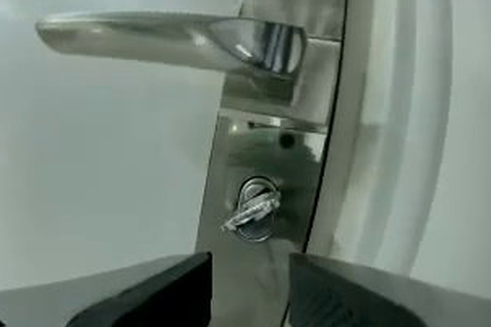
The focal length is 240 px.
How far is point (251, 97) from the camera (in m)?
0.137
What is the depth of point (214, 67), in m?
0.096
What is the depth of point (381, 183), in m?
0.108
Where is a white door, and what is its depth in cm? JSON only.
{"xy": [47, 211], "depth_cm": 18.1}
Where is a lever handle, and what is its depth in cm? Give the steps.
Location: (151, 36)
Opposite edges: (168, 63), (174, 11)
Size in pixels = √((174 − 168)² + (63 − 11)²) = 52 px
Physical size ≈ 2.1 cm
Depth = focal length × physical size / size in pixels = 240 × 2.1 / 52 = 9.7 cm
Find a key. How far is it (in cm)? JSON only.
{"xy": [253, 208], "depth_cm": 13.7}
